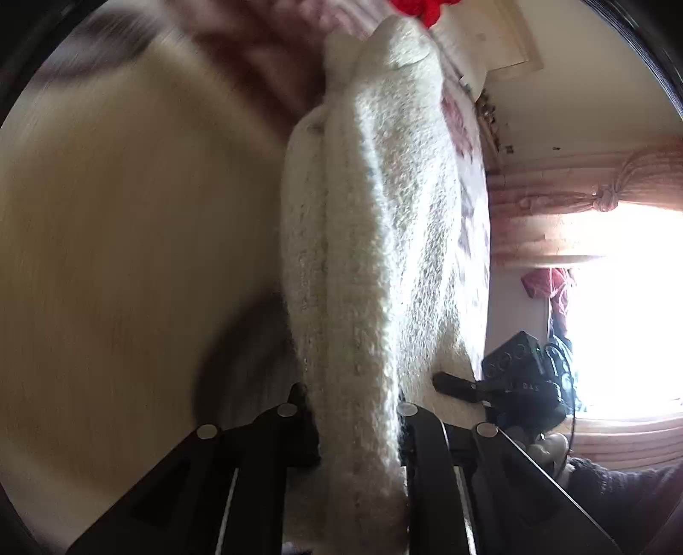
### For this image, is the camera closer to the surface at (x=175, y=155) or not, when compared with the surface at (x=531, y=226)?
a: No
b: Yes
b

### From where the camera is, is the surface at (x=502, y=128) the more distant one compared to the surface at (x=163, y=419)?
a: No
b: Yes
b

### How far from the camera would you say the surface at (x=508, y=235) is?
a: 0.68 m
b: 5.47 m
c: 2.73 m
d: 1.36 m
d

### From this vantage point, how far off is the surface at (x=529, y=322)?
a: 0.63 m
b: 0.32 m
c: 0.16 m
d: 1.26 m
d

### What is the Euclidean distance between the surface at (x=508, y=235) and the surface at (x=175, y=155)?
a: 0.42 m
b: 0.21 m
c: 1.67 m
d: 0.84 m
c

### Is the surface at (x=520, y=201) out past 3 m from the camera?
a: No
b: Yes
a

